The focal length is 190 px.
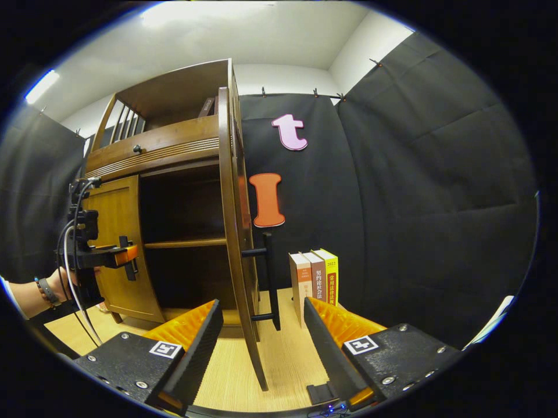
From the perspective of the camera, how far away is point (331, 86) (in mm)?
1377

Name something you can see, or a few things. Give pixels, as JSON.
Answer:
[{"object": "wooden worktop", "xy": [287, 360]}]

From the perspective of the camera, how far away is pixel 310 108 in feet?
3.540

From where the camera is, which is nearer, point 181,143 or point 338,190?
point 181,143

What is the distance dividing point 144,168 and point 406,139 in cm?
109.1

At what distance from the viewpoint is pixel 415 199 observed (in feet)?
2.306

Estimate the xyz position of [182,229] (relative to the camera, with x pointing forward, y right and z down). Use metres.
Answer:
(0.771, -0.446, 0.108)

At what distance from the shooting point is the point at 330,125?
3.510 feet

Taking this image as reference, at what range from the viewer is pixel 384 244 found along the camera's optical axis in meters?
0.891

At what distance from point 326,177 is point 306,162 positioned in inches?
5.89

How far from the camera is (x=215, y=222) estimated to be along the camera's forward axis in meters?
0.782

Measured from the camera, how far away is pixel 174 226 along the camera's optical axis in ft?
2.512

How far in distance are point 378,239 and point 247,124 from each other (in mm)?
1087

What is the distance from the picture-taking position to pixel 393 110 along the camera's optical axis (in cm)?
71.1

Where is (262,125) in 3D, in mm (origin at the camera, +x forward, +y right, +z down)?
(1035, -90, -584)

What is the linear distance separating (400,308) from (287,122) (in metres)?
1.399

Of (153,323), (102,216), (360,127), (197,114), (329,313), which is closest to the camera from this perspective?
(329,313)

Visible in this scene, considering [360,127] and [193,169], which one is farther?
[360,127]
